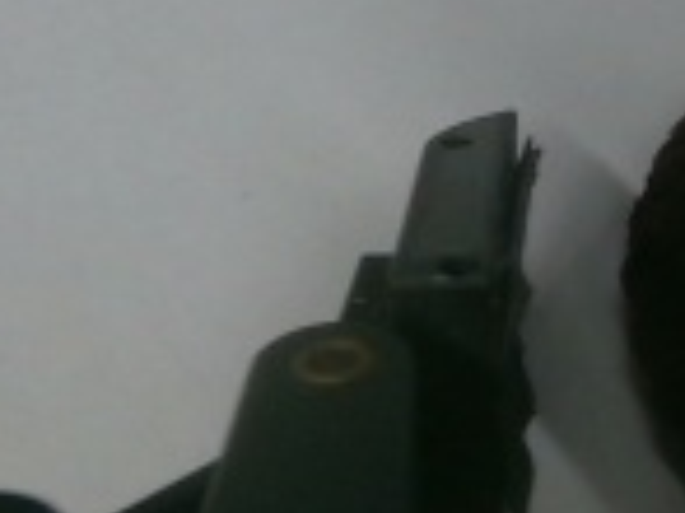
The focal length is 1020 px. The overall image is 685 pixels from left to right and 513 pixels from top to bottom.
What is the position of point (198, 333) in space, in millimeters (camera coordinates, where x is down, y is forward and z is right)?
(9, 125, -16)

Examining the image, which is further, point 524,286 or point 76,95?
point 76,95

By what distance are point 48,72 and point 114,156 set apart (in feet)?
0.056

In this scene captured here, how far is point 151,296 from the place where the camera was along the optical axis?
128 mm

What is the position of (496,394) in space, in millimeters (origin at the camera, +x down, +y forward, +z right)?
(10, 75, 12)

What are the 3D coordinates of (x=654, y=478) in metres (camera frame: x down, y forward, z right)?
(0.023, 0.105, 0.033)

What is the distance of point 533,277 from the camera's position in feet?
0.377

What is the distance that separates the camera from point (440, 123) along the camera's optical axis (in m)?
0.124

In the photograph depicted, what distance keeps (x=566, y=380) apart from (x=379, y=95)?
42mm

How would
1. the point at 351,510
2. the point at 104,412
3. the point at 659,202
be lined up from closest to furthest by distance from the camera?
1. the point at 351,510
2. the point at 659,202
3. the point at 104,412

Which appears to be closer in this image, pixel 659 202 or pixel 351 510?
pixel 351 510

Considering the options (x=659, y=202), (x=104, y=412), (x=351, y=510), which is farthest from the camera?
(x=104, y=412)

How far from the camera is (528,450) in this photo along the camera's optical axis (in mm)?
109

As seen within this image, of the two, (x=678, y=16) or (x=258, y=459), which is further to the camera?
(x=678, y=16)

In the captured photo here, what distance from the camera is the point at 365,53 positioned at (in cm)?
12.9

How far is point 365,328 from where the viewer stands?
0.247 feet

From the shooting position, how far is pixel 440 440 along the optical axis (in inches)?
3.02

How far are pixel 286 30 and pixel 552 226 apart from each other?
0.147ft

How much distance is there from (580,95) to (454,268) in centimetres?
5.1

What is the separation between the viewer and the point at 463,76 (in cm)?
12.4

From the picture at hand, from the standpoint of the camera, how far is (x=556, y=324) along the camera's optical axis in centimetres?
11.3

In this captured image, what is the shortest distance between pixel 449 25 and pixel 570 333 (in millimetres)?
43

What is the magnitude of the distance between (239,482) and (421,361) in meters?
0.018
